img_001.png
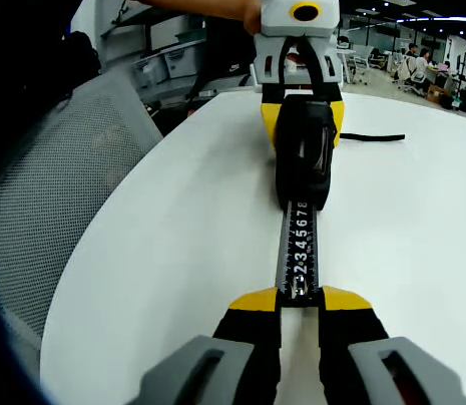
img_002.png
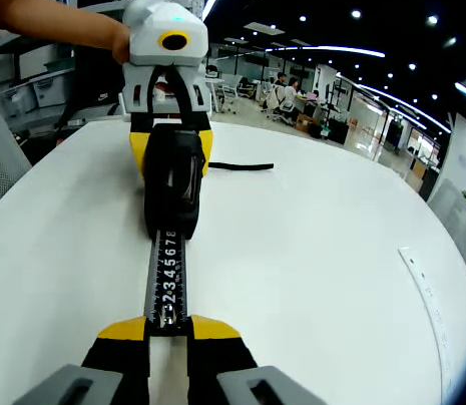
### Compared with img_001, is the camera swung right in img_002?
yes

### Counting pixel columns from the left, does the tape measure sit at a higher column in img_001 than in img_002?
yes

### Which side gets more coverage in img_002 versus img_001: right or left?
right

